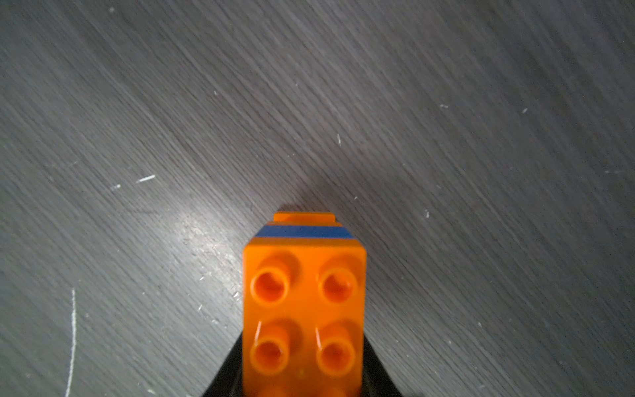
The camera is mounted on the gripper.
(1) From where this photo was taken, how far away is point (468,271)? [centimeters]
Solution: I'd estimate 12.0 cm.
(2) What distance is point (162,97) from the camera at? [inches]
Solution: It's about 4.5 in away.
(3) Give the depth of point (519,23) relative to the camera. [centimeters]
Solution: 10.8 cm or so.
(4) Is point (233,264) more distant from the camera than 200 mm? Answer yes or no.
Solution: No
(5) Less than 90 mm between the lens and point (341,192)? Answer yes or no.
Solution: No
